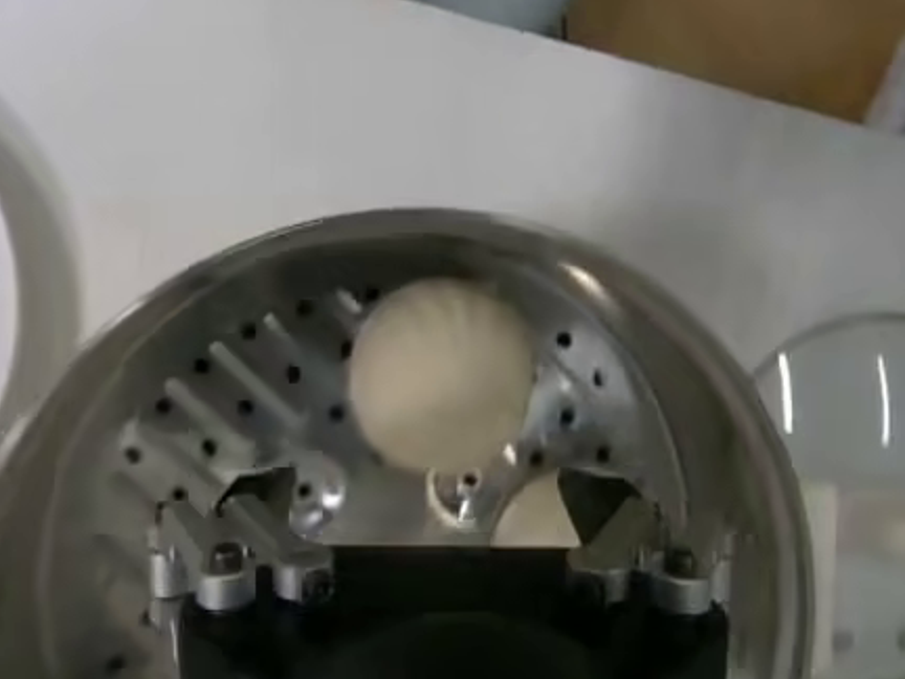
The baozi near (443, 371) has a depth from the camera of 25 centimeters.
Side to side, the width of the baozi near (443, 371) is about 7 centimeters.
